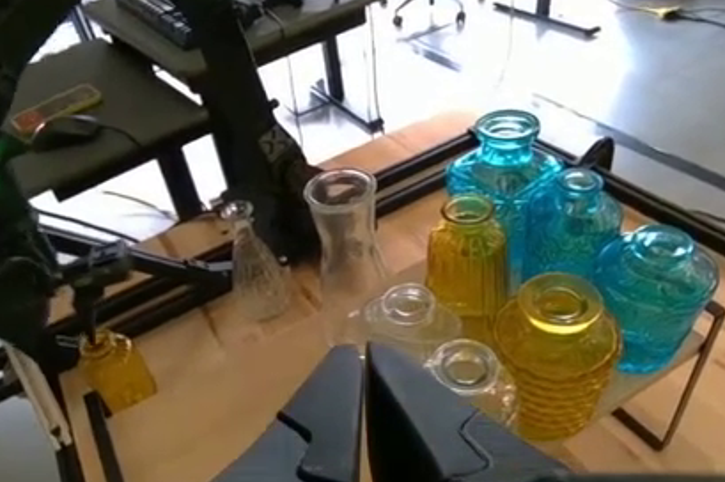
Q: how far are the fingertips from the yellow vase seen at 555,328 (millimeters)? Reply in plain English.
My estimate: 246 millimeters.
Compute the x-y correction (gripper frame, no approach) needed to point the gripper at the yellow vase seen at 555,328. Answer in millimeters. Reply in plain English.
You'd move 128 millimeters to the right and 88 millimeters down.
